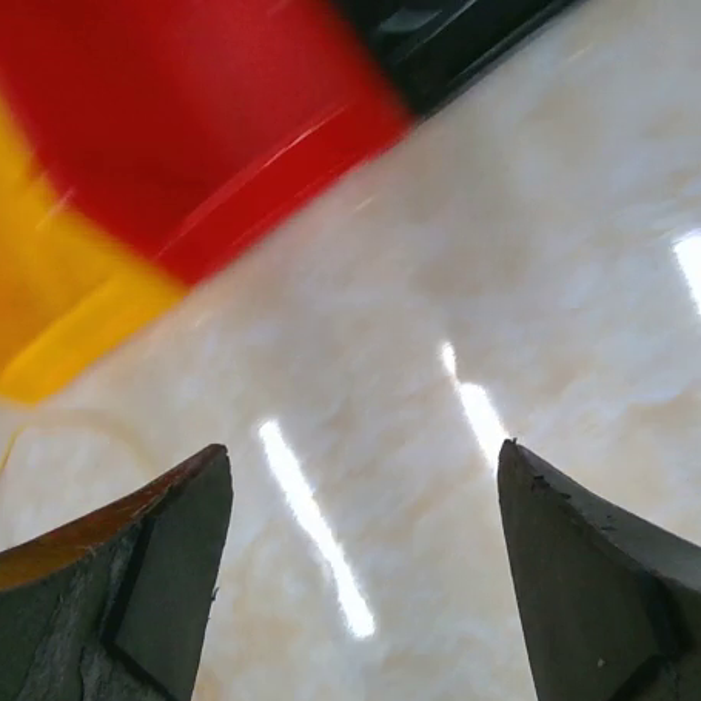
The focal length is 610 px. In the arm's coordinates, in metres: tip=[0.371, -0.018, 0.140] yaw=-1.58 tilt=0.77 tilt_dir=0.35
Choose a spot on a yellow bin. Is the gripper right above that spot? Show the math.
Yellow bin: at (8, 291)
Going straight down, the gripper lands at: (463, 377)
Gap right in the picture ~ -0.251 m
Gap up in the picture ~ 0.034 m
Picture right, in the arm's axes = (cos(yaw), sin(yaw)) = (cos(-1.58), sin(-1.58)) = (-0.009, -1.000)
Picture up, in the arm's axes = (-sin(yaw), cos(yaw)) = (1.000, -0.009)
Move = gap right * picture right + gap up * picture up = -0.251 * (-0.009, -1.000) + 0.034 * (1.000, -0.009) = (0.036, 0.251) m
Target = tip + move = (0.371, -0.018) + (0.036, 0.251) = (0.407, 0.233) m
Distance to move = sqrt(0.036**2 + 0.251**2) = 0.254 m
Lined up (within 0.02 m)? 0.254 >= 0.02, so no
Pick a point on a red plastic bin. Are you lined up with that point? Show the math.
Red plastic bin: at (184, 122)
Going straight down, the gripper lands at: (463, 377)
Gap right in the picture ~ -0.136 m
Gap up in the picture ~ 0.116 m
Picture right, in the arm's axes = (cos(yaw), sin(yaw)) = (cos(-1.58), sin(-1.58)) = (-0.009, -1.000)
Picture up, in the arm's axes = (-sin(yaw), cos(yaw)) = (1.000, -0.009)
Move = gap right * picture right + gap up * picture up = -0.136 * (-0.009, -1.000) + 0.116 * (1.000, -0.009) = (0.117, 0.135) m
Target = tip + move = (0.371, -0.018) + (0.117, 0.135) = (0.488, 0.117) m
Distance to move = sqrt(0.117**2 + 0.135**2) = 0.179 m
Lined up (within 0.02 m)? 0.179 >= 0.02, so no
